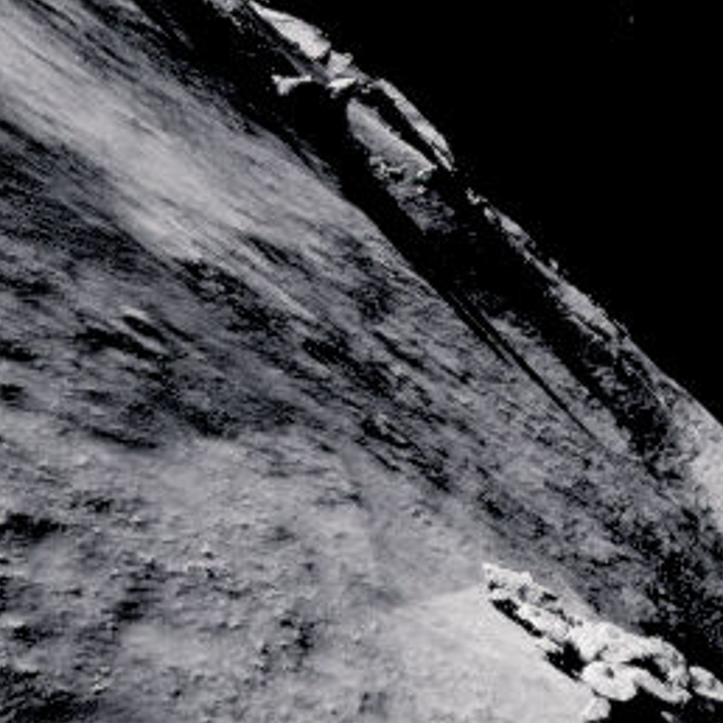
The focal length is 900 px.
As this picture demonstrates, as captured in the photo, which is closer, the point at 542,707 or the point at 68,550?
the point at 68,550

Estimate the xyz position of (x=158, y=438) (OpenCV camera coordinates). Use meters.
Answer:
(-2.36, 0.86, 12.26)

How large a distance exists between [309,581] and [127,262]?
6.83 meters

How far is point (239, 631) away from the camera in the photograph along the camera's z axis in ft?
33.2

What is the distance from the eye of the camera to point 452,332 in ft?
148

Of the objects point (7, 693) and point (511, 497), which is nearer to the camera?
point (7, 693)

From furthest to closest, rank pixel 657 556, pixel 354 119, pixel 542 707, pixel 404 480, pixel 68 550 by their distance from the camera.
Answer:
pixel 354 119, pixel 657 556, pixel 404 480, pixel 542 707, pixel 68 550

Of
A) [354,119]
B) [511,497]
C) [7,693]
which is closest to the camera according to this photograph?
[7,693]

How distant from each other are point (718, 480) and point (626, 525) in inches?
1173

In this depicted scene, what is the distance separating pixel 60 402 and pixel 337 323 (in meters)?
16.8

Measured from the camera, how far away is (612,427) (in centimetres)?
6061

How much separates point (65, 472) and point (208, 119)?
114 ft

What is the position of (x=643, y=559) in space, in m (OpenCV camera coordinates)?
(12.44, 8.64, 39.29)

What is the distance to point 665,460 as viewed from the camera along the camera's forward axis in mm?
64351

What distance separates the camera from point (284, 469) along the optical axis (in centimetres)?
1438

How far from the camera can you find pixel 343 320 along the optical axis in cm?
2882

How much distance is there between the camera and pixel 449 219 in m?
66.8

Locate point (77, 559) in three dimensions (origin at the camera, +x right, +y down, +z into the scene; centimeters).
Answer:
(-243, 170, 932)

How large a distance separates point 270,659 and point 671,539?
41.0 m

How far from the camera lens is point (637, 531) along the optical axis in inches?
1666

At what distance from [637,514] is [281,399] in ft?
108

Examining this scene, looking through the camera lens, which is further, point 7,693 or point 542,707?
point 542,707

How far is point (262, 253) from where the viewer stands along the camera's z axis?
27.3 m
